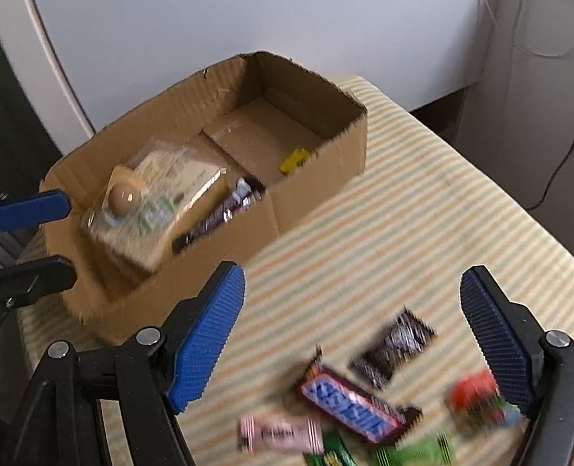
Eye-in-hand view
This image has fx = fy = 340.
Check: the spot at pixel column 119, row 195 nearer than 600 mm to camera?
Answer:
yes
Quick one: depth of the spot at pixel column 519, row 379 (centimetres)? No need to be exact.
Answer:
6 cm
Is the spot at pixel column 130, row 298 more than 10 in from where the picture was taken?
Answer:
no
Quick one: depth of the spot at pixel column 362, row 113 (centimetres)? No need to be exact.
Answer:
24 cm
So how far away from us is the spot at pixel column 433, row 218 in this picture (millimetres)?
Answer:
250 mm
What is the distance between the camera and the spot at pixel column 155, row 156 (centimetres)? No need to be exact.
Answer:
27 cm
